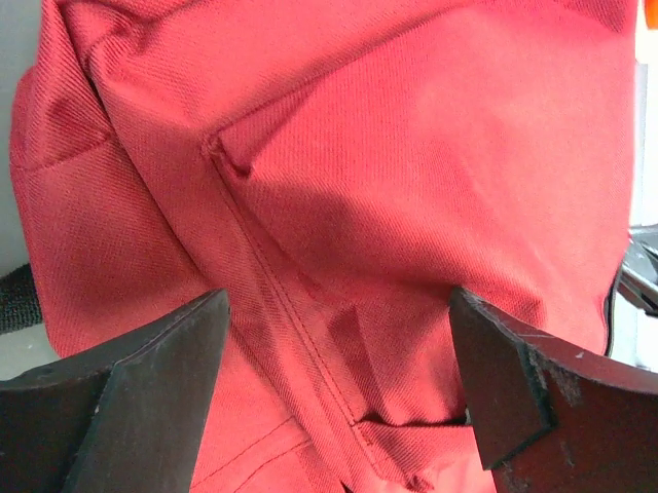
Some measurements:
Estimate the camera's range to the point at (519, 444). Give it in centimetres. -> about 9.0 cm
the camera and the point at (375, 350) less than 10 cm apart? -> nope
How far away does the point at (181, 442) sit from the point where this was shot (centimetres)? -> about 10.6 cm
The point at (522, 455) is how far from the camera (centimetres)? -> about 8.9 cm
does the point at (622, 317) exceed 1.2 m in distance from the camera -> nope
